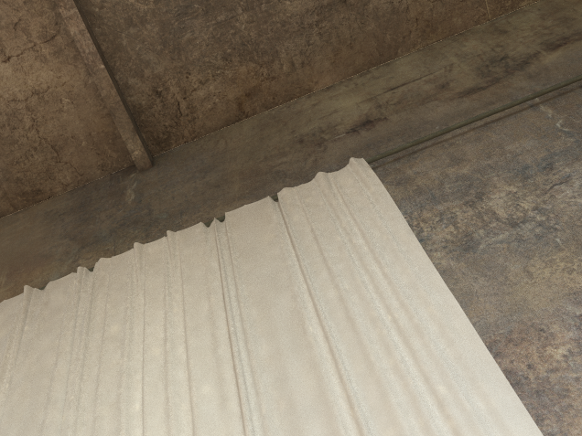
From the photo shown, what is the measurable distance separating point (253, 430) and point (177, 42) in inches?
250

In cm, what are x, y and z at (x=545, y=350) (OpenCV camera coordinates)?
(161, 84, 509)

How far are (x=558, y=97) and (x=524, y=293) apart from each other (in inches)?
125

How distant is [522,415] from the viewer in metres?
4.49

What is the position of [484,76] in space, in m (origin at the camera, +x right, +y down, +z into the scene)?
(2.15, -1.56, 9.22)

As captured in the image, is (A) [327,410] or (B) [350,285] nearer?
(A) [327,410]

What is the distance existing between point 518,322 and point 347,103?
5.07m

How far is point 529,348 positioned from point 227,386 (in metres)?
2.06

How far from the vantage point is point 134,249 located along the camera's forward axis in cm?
801

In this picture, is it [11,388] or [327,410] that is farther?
[11,388]

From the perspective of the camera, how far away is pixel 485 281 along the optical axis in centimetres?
593

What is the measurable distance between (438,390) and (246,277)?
2.44m

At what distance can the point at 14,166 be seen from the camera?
1052 centimetres

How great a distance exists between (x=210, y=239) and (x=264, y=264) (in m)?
1.04

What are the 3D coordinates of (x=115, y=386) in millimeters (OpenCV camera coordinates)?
(-1348, 1292, 6055)

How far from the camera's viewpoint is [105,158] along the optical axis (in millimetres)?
10673

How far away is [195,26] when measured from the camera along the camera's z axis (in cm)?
1016

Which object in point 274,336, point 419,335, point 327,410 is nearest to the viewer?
point 327,410

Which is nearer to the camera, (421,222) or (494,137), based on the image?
(421,222)

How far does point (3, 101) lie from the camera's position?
10157 mm

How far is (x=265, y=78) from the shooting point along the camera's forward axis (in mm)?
10565

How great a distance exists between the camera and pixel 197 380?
573 centimetres

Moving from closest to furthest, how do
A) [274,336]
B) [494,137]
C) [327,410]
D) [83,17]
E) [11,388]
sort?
[327,410] → [274,336] → [11,388] → [494,137] → [83,17]
